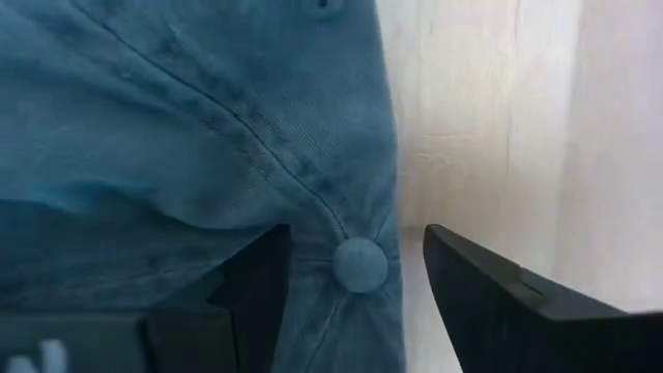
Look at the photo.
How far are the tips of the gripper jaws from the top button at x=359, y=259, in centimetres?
From the end effector fingertips to the top button at x=359, y=259 it is 0.7cm.
